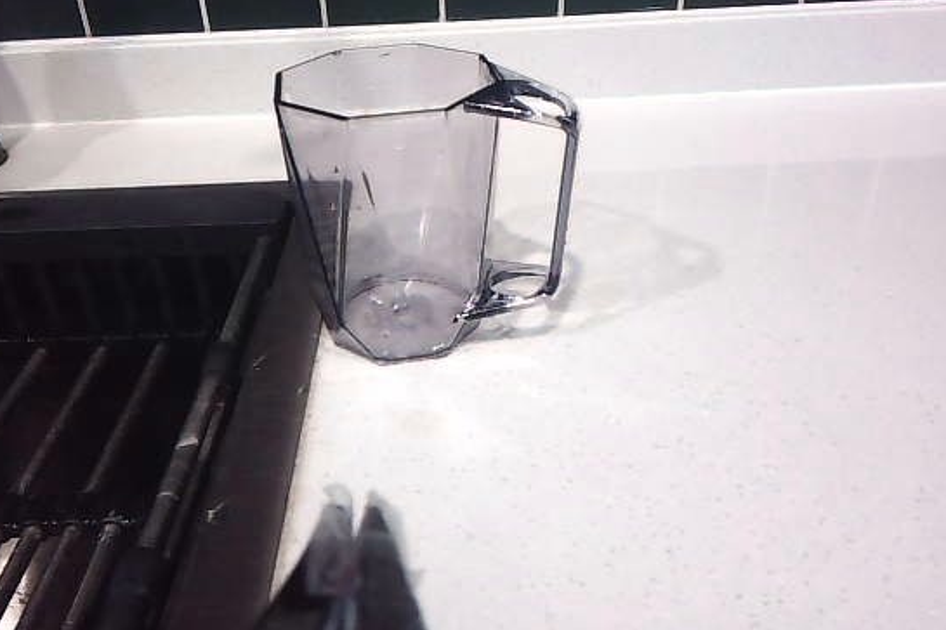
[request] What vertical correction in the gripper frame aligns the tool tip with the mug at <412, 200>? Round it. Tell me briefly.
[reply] You'd move 5 cm down.
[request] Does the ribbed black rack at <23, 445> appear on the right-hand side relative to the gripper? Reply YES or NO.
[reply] NO
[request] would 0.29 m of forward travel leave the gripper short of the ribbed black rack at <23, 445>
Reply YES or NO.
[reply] NO
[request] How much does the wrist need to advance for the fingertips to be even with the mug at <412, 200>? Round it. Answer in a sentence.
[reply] In the pointing direction, the distance still to close between the jaws and the mug at <412, 200> is 17 cm.
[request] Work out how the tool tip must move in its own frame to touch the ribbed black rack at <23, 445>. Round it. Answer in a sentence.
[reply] Go 18 cm to the left, 19 cm down and 18 cm forward.
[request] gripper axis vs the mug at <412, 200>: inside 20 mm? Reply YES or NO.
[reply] NO
